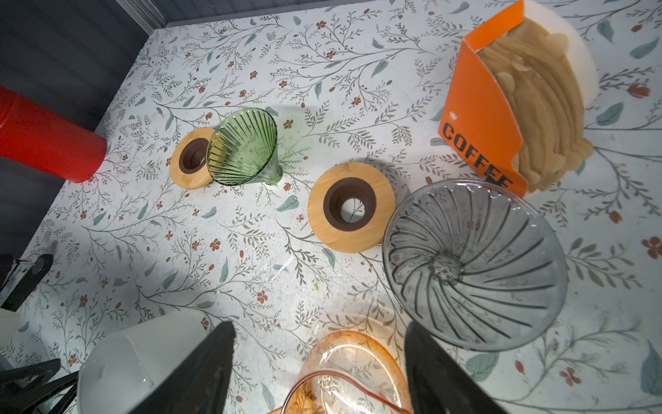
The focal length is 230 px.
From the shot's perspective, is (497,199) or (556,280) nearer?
(556,280)

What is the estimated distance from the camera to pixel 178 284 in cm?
33.0

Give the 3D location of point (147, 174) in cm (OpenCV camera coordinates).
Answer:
(-32.0, -4.8, 43.0)

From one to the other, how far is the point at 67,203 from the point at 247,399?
53.7 centimetres

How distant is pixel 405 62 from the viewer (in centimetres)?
33.1

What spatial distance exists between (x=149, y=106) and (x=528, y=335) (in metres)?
0.666

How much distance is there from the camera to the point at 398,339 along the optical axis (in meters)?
0.229

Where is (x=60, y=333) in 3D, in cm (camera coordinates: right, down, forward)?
(-41.5, 19.7, 37.0)

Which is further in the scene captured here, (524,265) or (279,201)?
(279,201)

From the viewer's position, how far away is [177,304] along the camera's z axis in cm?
32.0

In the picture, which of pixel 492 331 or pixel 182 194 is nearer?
pixel 492 331

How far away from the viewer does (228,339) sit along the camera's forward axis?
0.085m

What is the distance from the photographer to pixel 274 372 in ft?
0.835

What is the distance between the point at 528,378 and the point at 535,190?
6.24 inches

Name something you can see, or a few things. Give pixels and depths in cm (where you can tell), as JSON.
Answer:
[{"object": "wooden ring", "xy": [352, 207]}, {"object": "orange box", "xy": [476, 118], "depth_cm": 20.8}, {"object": "orange glass carafe", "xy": [350, 373]}, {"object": "grey dripper", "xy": [473, 264], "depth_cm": 21.2}]

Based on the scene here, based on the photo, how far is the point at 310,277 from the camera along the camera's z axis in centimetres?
27.6

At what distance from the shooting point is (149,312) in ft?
1.084

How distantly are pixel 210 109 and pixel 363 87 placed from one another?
0.930ft
